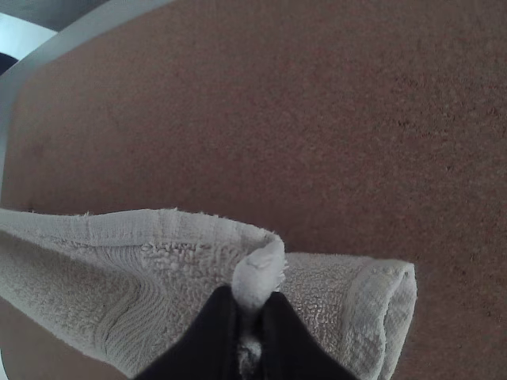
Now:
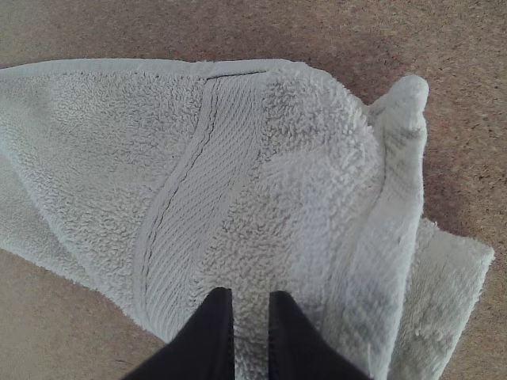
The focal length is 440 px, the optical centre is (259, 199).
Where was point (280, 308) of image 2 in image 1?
on the gripper
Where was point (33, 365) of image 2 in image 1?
out of view
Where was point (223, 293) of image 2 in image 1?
on the gripper
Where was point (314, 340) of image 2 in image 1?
on the gripper
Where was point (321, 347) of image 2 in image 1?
on the gripper
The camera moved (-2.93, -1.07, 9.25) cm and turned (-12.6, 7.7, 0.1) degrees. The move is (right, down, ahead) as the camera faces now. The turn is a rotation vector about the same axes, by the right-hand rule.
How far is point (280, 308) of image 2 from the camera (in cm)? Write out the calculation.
Same point in image 1: it moves with the camera, so can't triangulate
Estimated depth ≈ 8.0 cm
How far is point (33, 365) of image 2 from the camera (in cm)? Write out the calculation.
Same point in image 1: out of view, so can't triangulate
Estimated depth ≈ 24.6 cm
